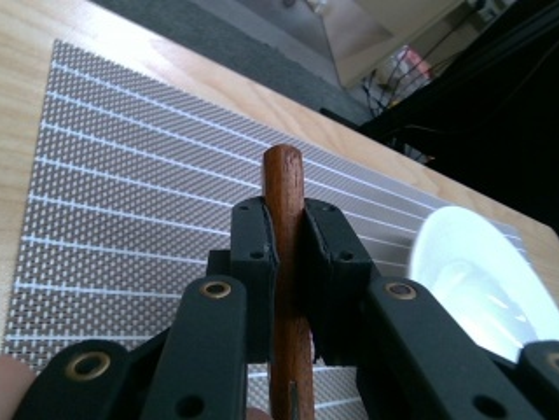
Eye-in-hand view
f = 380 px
what is distance of point [123, 72] to the camera Answer: About 146mm.
For the plate at [483, 289] and the mat at [124, 217], whose distance to the camera is larger? Answer: The plate.
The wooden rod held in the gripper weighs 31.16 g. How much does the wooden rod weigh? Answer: The wooden rod weighs 31.16 g.
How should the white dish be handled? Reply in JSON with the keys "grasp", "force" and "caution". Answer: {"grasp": "pinch the rim", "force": "gentle but steady", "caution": "keep it level and set it down softly, as it may be breakable"}
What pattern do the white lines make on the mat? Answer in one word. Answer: Stripes
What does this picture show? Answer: A black gripper holds a brown wooden rod over a light wooden table with a grey woven mat and a white dish on it.
